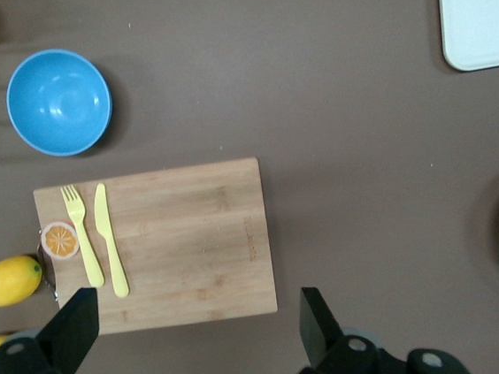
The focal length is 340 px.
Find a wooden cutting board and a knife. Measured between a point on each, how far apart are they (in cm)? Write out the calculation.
Wooden cutting board: pixel (189, 227), depth ~ 50.2 cm
Knife: pixel (101, 205), depth ~ 49.8 cm
Offset in the image plane ~ 13.2 cm
Depth offset = 50.2 - 49.8 = 0.4 cm
Straight-line distance = sqrt(offset in the image plane**2 + depth offset**2) = sqrt(13.2**2 + 0.4**2) = 13.2 cm
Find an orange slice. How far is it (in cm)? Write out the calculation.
Pixel: (60, 243)
Edge pixels: (55, 221), (63, 259)
Size in the image = sqrt((63 - 55)**2 + (259 - 221)**2) = 39 px
Actual size ~ 5.7 cm
Distance = focal length * actual size / size in the image = 340 * 5.7 / 39 = 49.7 cm
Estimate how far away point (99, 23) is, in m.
0.478
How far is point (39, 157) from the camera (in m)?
0.505
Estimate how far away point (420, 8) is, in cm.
47.0
